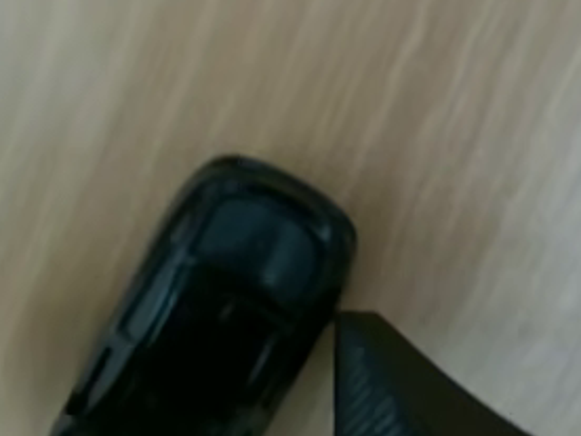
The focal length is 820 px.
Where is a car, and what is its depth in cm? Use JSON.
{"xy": [201, 384], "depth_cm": 11.8}
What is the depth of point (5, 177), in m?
0.135
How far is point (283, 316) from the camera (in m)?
0.118
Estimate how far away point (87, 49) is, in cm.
13.1
